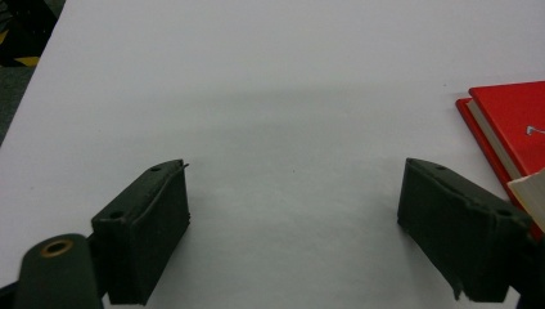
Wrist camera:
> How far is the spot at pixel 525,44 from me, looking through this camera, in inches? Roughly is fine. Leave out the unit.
6
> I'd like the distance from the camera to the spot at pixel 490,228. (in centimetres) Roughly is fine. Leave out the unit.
6
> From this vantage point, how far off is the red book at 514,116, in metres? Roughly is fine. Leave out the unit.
0.11
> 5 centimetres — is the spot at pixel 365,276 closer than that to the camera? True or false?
false
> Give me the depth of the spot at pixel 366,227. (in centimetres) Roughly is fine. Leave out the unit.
10
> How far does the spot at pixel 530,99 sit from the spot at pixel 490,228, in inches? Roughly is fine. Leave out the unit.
4
